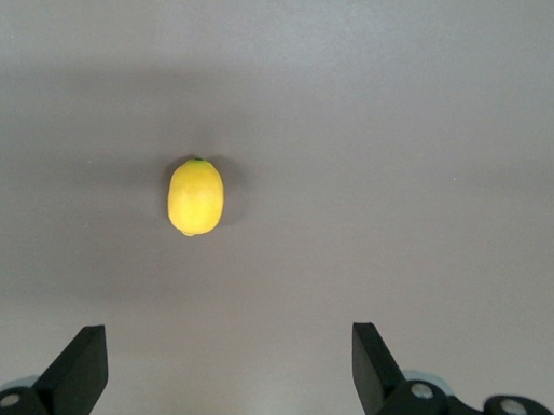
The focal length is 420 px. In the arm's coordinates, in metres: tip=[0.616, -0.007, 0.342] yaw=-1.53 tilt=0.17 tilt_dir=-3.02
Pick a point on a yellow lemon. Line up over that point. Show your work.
Yellow lemon: at (195, 191)
Where the gripper would land: (240, 150)
Error right in the picture ≈ -0.048 m
Error up in the picture ≈ -0.032 m
Picture right, in the arm's axes = (cos(yaw), sin(yaw)) = (cos(-1.53), sin(-1.53)) = (0.041, -0.999)
Picture up, in the arm's axes = (-sin(yaw), cos(yaw)) = (0.999, 0.041)
Move = error right × picture right + error up × picture up = -0.048 × (0.041, -0.999) + (-0.032) × (0.999, 0.041) = (-0.034, 0.047) m
Goal = tip + move = (0.616, -0.007) + (-0.034, 0.047) = (0.582, 0.040) m
Length of the move = √((-0.034)² + 0.047²) = 0.058 m
Lined up already (within 0.02 m)? 0.058 ≥ 0.02, so no
